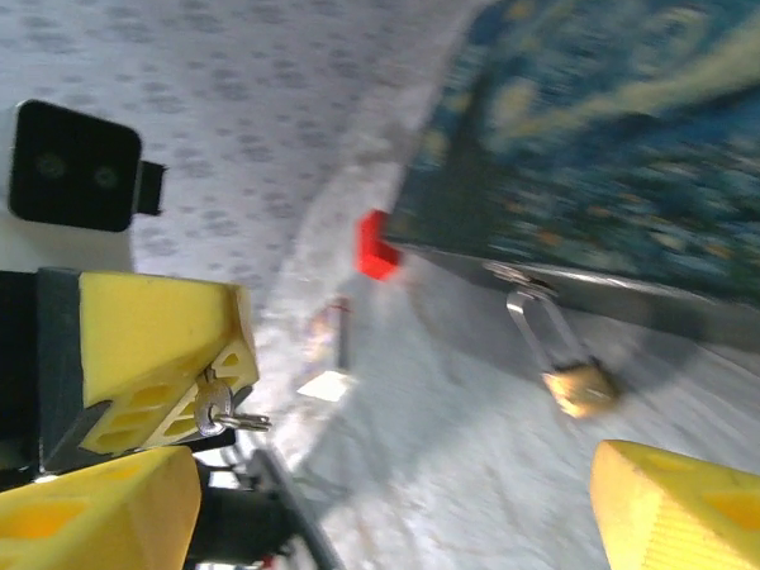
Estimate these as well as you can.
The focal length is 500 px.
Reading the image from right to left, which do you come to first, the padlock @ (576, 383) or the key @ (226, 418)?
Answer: The padlock.
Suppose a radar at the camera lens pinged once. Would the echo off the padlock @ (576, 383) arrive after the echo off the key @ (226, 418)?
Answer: Yes.
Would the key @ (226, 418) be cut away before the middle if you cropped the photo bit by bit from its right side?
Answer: No.
